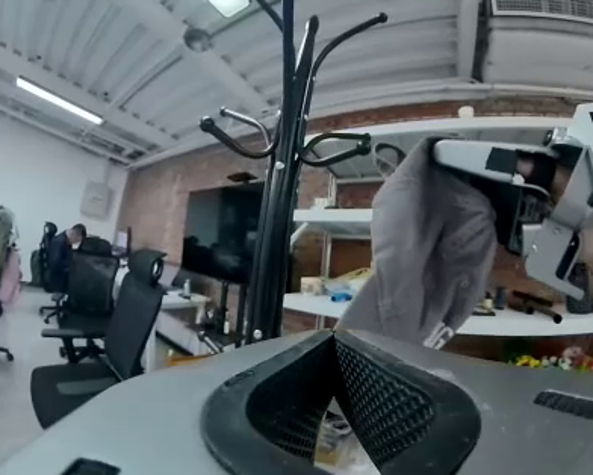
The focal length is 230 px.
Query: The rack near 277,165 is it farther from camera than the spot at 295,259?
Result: No.
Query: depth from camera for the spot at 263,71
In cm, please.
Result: 186.1 centimeters.
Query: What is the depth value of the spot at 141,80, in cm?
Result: 200.3 centimeters.
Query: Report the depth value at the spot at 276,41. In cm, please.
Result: 149.6 centimeters.
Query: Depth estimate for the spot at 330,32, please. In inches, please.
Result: 52.5 inches.
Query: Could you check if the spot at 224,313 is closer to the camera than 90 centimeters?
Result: No.
